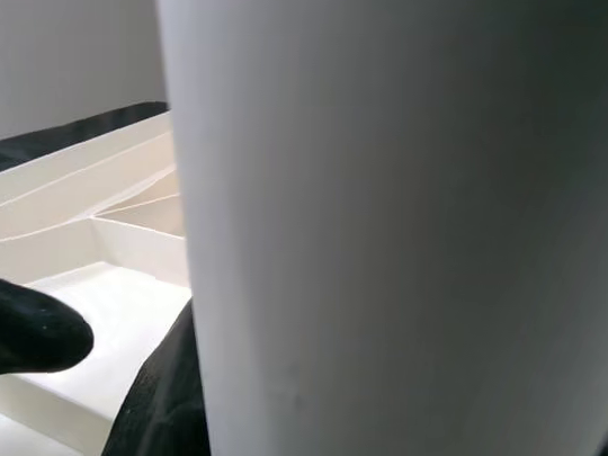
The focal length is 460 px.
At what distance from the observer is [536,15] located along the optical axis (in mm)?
42

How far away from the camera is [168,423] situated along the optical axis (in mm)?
65

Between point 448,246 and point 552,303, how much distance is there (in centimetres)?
1.4

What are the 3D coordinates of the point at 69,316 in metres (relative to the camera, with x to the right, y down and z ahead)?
(-0.061, 0.023, 0.117)

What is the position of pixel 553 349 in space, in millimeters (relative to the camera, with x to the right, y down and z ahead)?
(30, 15, 55)

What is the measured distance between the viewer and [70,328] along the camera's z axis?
11.6cm

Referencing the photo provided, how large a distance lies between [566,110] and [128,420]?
0.067 meters

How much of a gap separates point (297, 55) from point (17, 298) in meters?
0.102

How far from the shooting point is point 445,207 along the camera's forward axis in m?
0.048

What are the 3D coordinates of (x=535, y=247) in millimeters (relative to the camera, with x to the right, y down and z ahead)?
(25, 2, 49)

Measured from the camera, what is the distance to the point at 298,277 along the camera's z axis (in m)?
0.054

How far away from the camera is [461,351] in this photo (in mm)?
54

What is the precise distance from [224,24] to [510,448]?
0.064 metres

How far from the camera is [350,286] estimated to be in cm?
5.3

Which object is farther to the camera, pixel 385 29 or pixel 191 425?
pixel 191 425

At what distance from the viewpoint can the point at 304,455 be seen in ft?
0.207

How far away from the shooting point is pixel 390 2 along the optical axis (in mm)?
42

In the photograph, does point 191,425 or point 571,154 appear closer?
point 571,154
